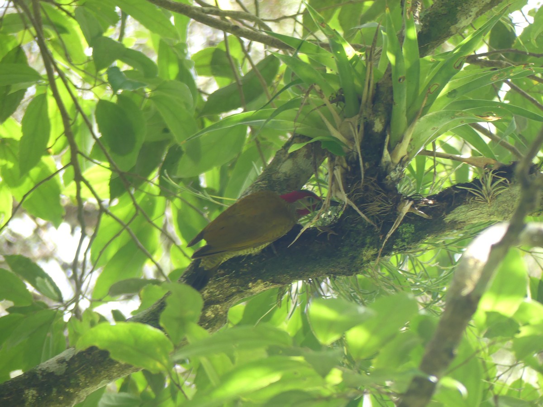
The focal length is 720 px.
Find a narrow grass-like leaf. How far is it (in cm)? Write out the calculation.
Position in the image: (397, 84)
Edge pixels: (387, 8), (394, 145)
Size in the image = √((394 - 387)² + (145 - 8)²) = 137 px
Physical size ≈ 16.0 cm
Depth = focal length × physical size / size in the image = 720 × 16.0 / 137 = 84.1 cm
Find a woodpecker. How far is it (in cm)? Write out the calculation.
Position in the image: (250, 227)
Edge pixels: (192, 257), (310, 191)
Size in the image = √((310 - 192)² + (257 - 191)²) = 135 px
Physical size ≈ 16.6 cm
Depth = focal length × physical size / size in the image = 720 × 16.6 / 135 = 88.5 cm
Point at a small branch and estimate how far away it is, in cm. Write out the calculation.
Position in the image: (497, 139)
Edge pixels: (471, 123), (522, 156)
Size in the image = √((522 - 471)² + (156 - 123)²) = 61 px
Physical size ≈ 8.4 cm
Depth = focal length × physical size / size in the image = 720 × 8.4 / 61 = 99.1 cm
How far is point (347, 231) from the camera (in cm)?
86.4
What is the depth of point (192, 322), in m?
0.658
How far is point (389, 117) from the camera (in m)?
0.876
